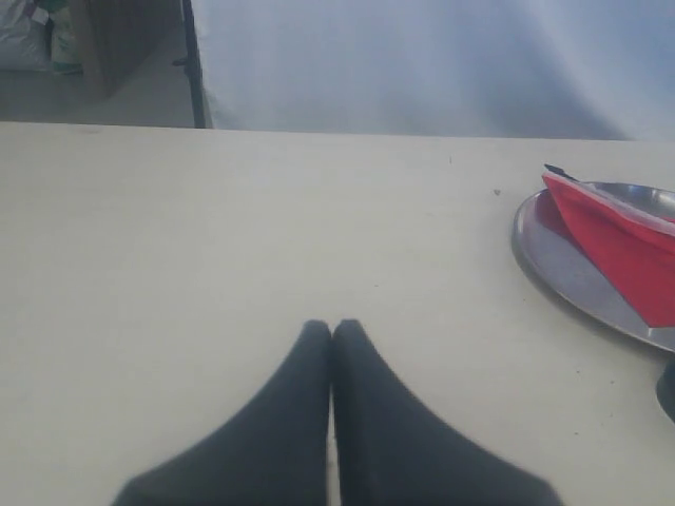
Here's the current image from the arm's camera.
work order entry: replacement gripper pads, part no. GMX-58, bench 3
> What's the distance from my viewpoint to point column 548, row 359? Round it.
37 centimetres
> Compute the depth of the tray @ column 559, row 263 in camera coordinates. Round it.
47 centimetres
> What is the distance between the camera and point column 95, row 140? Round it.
64 centimetres
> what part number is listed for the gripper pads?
GMX-58
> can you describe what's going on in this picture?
it's a view over a pale, mostly bare tabletop, with two dark gripper fingers poking in from the bottom. on the right there's a round silvery tray with a bright red item on it, cut off by the edge of the photo. behind the table there's a whitish sheet hanging up, and some pale sacks in the top left corner.
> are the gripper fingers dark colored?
yes, they're dark.
